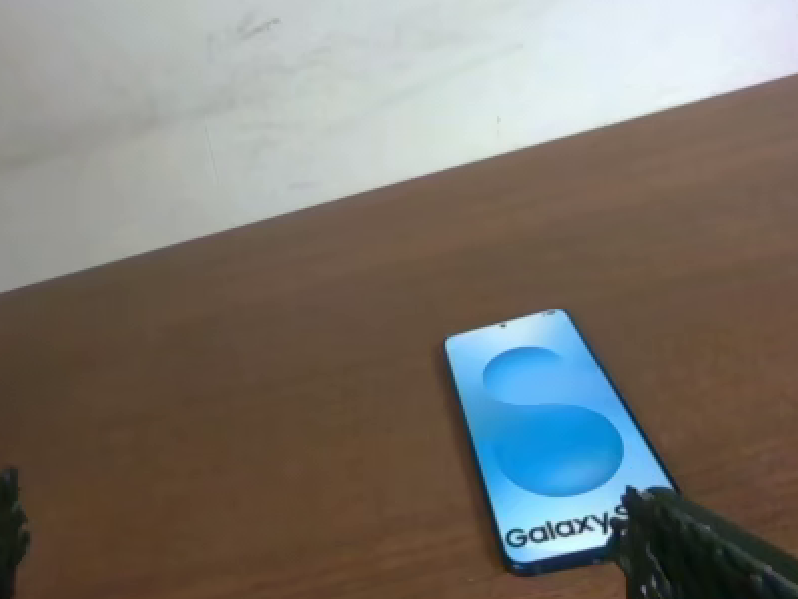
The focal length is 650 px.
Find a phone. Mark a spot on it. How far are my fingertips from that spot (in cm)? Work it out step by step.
Where the fingertips would meet: pixel (325, 516), depth: about 9.5 cm
Phone: pixel (564, 451), depth: about 29.4 cm
Ahead = object depth - fingertip depth = 29.4 - 9.5 = 19.9 cm
Right of the fingertips: about 10.6 cm
Down from the fingertips: about 4.1 cm
Straight-line distance = sqrt(ahead^2 + right^2 + down^2) = sqrt(19.9^2 + 10.6^2 + 4.1^2) = 22.9 cm
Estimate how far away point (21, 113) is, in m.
0.581
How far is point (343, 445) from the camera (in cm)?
34.9
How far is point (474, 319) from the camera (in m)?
0.410
